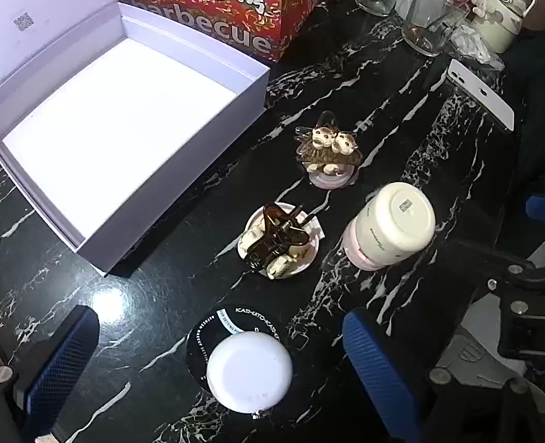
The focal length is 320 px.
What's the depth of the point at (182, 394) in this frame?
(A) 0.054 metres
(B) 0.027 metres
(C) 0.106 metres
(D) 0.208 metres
D
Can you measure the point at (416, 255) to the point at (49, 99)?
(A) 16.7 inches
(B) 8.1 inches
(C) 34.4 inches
A
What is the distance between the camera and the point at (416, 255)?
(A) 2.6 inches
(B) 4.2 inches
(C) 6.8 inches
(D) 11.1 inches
D
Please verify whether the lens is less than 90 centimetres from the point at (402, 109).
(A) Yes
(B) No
A
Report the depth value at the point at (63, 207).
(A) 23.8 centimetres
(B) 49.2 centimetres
A
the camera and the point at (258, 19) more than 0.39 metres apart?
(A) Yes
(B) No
B
